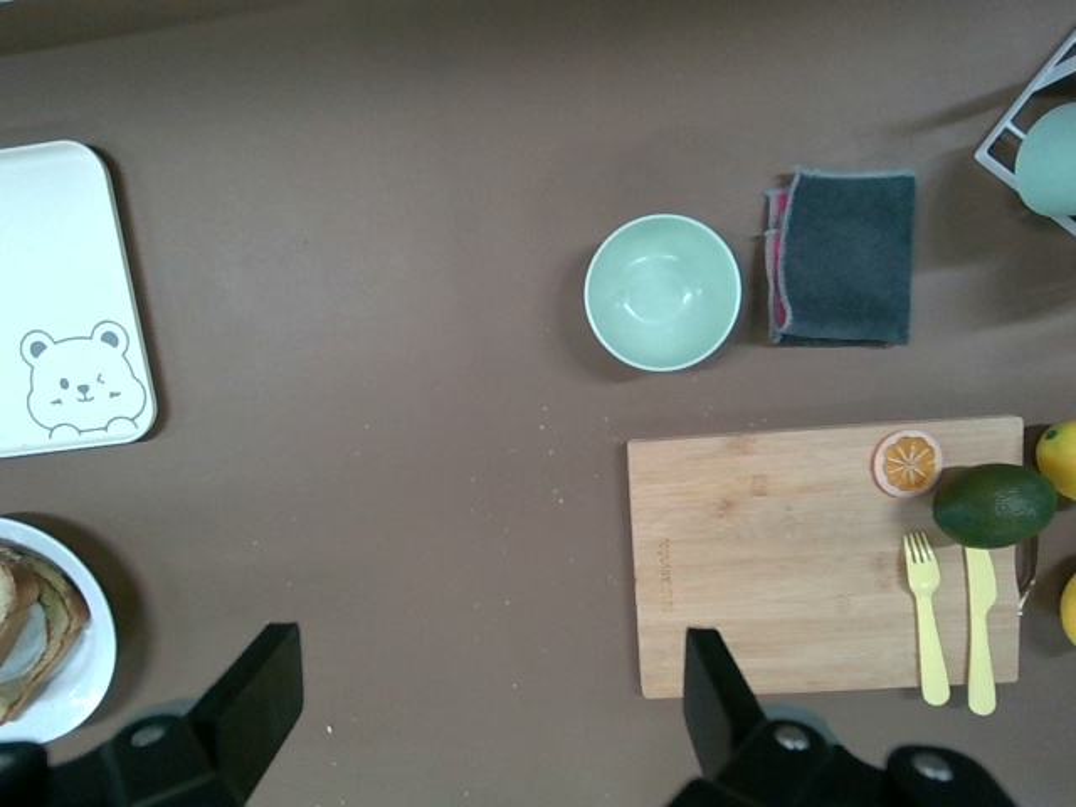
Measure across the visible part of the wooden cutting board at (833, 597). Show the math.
True size ≈ 23.9 cm
Opposite edges: (824, 428), (839, 690)
Apparent size = √((839 − 824)² + (690 − 428)²) = 262 px
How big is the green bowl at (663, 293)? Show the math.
True size ≈ 12.0 cm
Opposite edges: (606, 348), (717, 237)
Apparent size = √((717 − 606)² + (348 − 237)²) = 157 px
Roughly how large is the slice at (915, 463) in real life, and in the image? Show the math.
True size ≈ 5.7 cm
Opposite edges: (873, 463), (942, 463)
Apparent size = 942 − 873 = 69 px
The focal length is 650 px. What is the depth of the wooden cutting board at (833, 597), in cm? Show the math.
Depth = focal length × true size ÷ apparent size = 650 × 23.9 ÷ 262 = 59.3 cm
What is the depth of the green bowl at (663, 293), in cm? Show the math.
Depth = focal length × true size ÷ apparent size = 650 × 12.0 ÷ 157 = 49.7 cm
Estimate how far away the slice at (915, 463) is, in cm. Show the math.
Depth = focal length × true size ÷ apparent size = 650 × 5.7 ÷ 69 = 53.7 cm
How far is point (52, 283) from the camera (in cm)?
58.4
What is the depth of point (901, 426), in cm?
54.4
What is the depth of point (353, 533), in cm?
60.2
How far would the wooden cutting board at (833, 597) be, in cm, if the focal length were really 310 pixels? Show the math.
Depth = focal length × true size ÷ apparent size = 310 × 23.9 ÷ 262 = 28.3 cm
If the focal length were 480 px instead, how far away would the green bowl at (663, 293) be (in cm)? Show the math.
Depth = focal length × true size ÷ apparent size = 480 × 12.0 ÷ 157 = 36.7 cm
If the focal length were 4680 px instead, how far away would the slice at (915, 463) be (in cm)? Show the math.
Depth = focal length × true size ÷ apparent size = 4680 × 5.7 ÷ 69 = 386.6 cm
